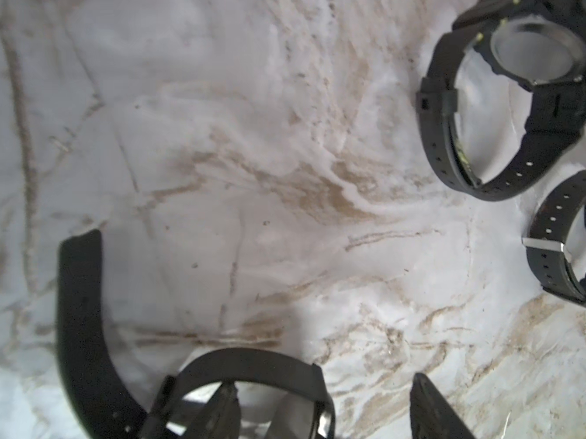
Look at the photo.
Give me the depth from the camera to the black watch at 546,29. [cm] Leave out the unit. 11.4
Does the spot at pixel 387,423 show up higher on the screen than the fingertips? no
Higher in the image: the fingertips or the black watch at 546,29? the black watch at 546,29
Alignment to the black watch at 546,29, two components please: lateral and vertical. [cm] right 8.8 / up 10.0
